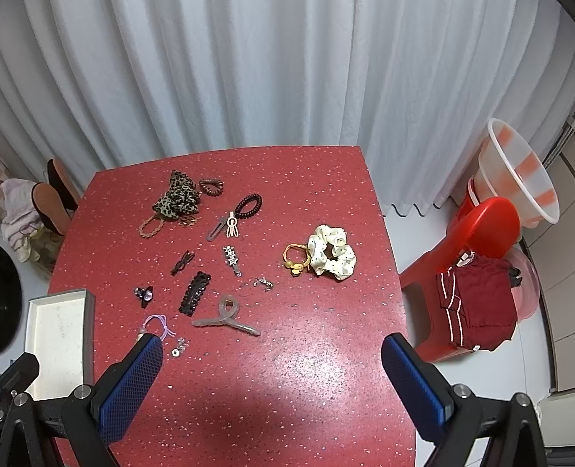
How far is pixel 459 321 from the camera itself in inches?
23.97

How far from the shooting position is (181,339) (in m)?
0.37

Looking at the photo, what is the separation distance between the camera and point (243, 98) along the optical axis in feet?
2.23

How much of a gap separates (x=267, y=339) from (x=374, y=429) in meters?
0.23

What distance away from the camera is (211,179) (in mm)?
552

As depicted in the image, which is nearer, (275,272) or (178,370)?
(178,370)

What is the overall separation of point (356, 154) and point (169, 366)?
61.9cm

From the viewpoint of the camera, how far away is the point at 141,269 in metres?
0.44

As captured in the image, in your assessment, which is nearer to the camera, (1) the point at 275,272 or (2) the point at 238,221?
(1) the point at 275,272

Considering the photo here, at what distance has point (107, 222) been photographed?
0.51 metres

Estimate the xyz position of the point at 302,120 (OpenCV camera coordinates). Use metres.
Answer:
(0.050, -0.352, 0.749)

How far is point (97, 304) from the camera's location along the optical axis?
396mm

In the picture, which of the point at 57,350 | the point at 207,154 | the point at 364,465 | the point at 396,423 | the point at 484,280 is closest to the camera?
the point at 364,465

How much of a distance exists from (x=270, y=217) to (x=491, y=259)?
819 millimetres

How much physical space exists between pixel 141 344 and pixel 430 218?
1419mm

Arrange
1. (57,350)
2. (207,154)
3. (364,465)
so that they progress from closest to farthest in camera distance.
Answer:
(364,465), (57,350), (207,154)

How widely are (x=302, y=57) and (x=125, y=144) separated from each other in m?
0.66

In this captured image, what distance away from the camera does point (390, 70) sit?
58.8 centimetres

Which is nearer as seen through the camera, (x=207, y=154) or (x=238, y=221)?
(x=238, y=221)

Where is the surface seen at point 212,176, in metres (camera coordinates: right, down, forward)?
(-0.171, -0.135, 0.575)

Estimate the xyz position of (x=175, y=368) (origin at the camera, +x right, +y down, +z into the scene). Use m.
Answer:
(-0.178, 0.212, 0.342)

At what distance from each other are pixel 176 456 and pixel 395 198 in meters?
1.22

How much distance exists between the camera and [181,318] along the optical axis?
1.280 ft
